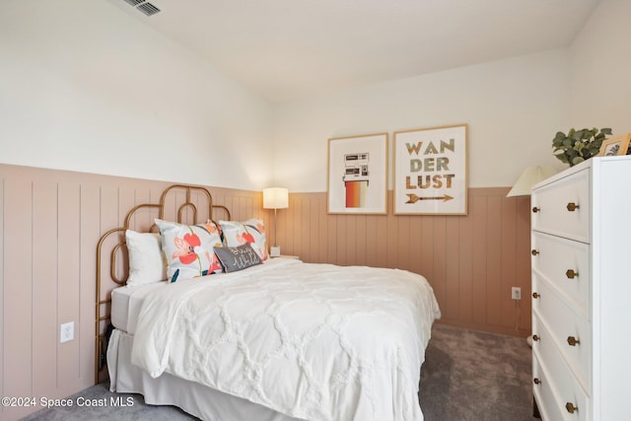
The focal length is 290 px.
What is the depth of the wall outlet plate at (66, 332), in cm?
183.3
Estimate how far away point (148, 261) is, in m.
2.020
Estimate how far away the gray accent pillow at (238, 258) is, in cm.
231.6
